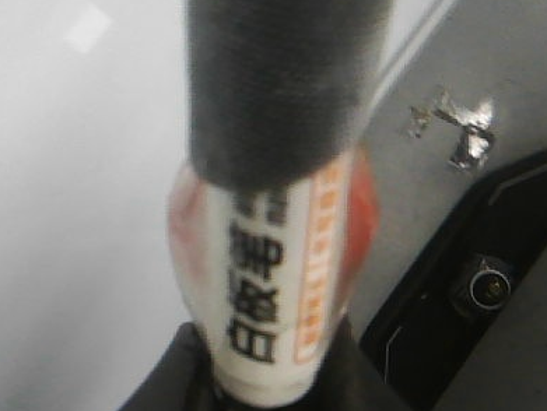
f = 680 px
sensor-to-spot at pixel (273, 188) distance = 77 millimetres
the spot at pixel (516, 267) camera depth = 873 millimetres
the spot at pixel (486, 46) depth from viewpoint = 1066 millimetres
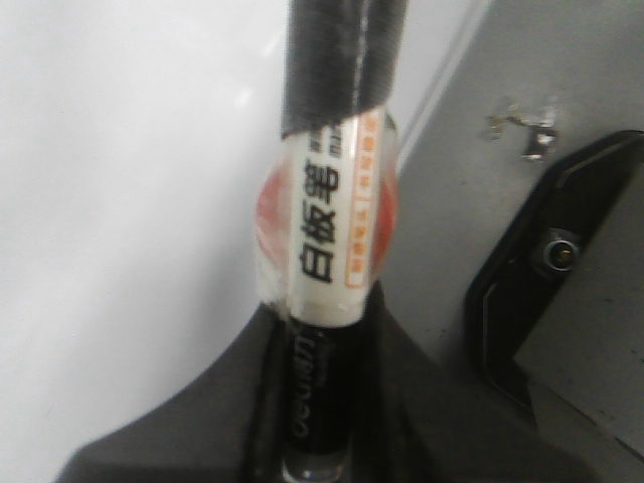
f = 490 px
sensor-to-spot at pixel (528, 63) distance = 988 millimetres
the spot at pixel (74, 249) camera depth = 248 millimetres
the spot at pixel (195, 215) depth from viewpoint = 284 millimetres
